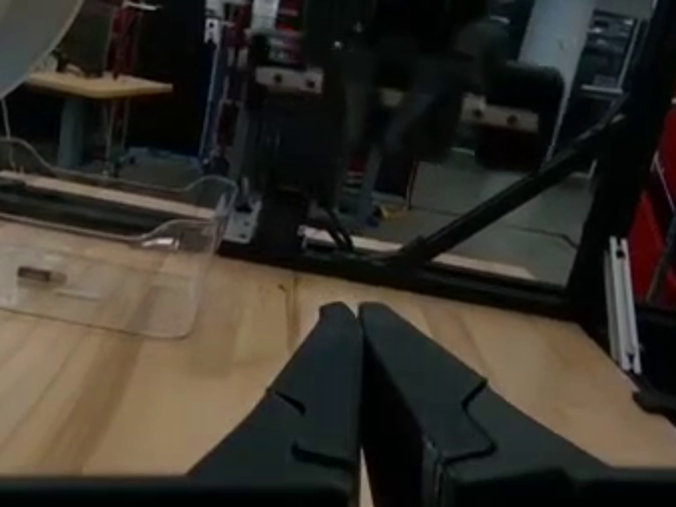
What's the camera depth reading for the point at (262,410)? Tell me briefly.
Somewhere near 0.070 m.

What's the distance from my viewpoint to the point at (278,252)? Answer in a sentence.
The point at (278,252) sits about 0.751 m away.

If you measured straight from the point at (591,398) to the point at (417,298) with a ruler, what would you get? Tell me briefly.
Straight line: 0.215 m.

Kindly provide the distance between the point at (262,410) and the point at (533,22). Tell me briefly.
About 4.960 m apart.

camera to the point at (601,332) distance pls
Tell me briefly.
Maybe 0.746 m.

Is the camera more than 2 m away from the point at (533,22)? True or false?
True

